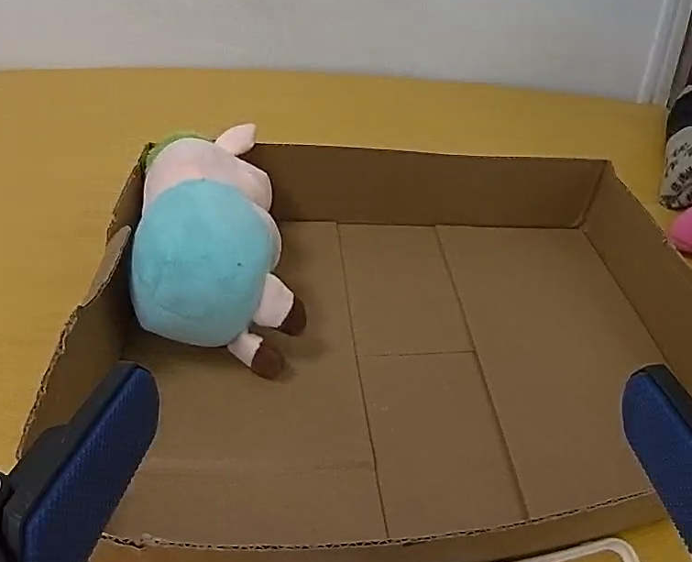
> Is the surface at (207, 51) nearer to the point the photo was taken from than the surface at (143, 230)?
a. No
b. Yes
a. No
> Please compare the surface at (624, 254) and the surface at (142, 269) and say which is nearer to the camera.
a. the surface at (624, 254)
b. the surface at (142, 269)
b. the surface at (142, 269)
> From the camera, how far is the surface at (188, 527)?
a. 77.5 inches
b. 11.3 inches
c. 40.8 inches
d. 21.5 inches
b. 11.3 inches
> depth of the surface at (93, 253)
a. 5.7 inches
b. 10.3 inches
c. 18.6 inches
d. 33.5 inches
c. 18.6 inches
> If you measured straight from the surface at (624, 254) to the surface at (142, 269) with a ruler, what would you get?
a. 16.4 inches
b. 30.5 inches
a. 16.4 inches
